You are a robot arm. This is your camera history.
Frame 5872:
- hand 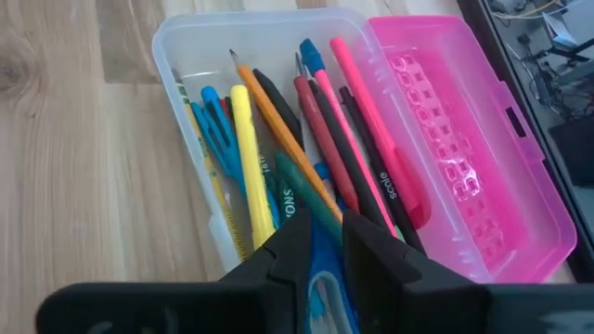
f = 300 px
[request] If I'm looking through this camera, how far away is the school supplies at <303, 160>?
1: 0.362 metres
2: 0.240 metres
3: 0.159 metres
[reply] 3
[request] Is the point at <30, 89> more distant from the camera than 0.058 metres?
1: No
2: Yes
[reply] 2
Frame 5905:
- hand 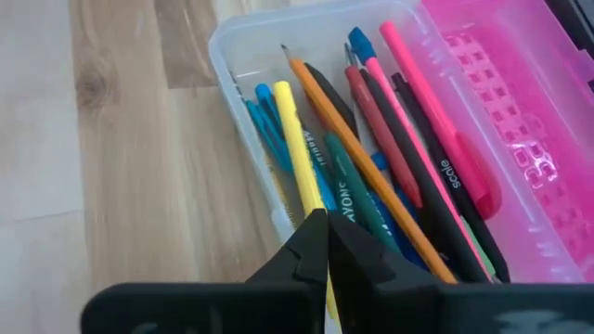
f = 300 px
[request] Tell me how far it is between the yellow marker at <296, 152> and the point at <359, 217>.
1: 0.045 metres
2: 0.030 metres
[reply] 1
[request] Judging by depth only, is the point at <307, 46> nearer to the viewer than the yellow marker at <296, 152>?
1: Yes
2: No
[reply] 2
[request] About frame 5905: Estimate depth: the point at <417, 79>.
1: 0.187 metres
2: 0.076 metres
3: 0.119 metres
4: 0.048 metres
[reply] 1
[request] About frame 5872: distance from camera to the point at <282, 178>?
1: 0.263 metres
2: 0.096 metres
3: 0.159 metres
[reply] 3
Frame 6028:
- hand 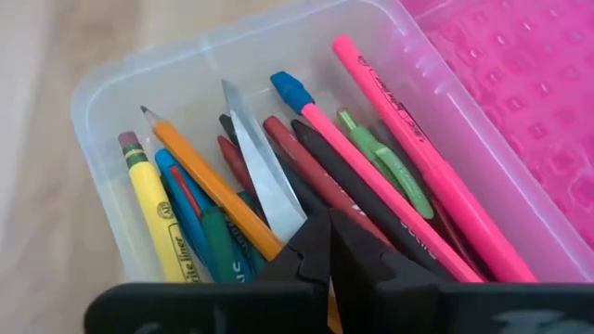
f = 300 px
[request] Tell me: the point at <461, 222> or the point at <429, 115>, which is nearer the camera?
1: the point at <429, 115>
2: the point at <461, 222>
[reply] 2
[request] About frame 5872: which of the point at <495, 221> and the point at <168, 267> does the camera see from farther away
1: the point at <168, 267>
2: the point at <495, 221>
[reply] 2
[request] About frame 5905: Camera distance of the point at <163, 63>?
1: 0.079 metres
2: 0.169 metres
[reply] 2
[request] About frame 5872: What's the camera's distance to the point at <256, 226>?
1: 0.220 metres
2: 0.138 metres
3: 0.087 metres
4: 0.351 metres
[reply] 2
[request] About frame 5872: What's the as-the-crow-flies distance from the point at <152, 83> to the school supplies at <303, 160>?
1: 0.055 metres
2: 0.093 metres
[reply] 2
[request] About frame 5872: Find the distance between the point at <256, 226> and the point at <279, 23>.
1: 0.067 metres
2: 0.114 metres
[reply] 2
